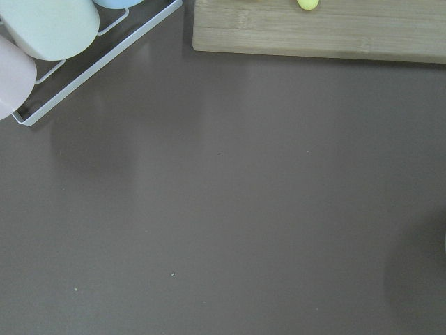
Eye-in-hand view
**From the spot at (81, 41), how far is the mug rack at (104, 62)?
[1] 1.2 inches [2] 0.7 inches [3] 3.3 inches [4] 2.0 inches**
3

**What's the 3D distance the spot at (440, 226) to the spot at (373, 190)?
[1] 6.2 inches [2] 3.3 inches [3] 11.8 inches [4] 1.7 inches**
2

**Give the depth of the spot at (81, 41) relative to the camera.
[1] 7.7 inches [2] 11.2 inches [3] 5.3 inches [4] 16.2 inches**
2

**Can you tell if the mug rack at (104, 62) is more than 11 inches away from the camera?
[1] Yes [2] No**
1

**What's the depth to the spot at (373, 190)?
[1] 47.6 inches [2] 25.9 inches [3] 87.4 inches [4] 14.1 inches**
4

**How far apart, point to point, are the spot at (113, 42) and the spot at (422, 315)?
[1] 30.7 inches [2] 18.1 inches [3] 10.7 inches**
2

